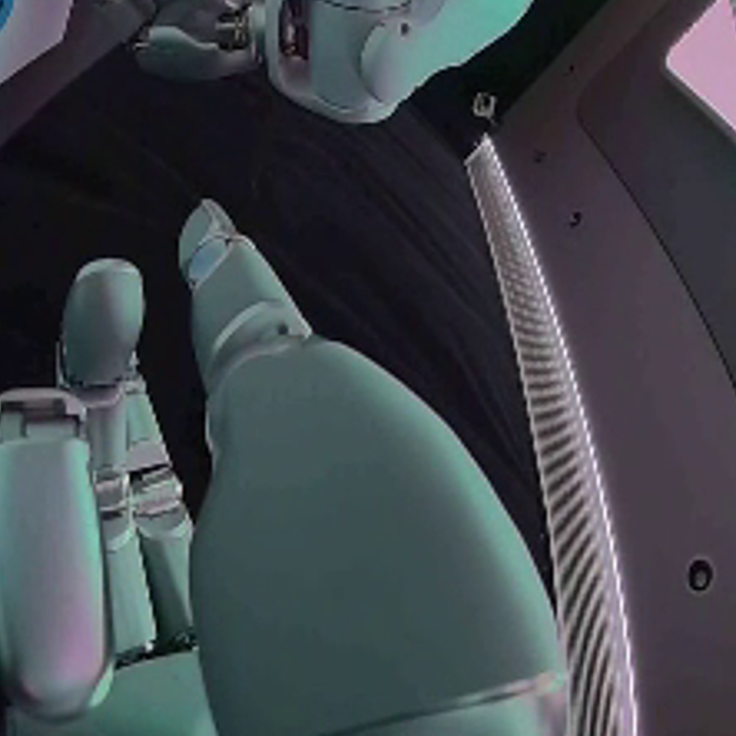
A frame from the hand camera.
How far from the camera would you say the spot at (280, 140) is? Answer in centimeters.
141.6
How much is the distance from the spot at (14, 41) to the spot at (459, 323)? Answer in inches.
66.3
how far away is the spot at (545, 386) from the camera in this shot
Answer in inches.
74.2
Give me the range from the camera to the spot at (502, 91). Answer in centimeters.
292.2
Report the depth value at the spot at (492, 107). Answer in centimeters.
297.4
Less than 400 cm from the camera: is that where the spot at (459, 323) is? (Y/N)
Y
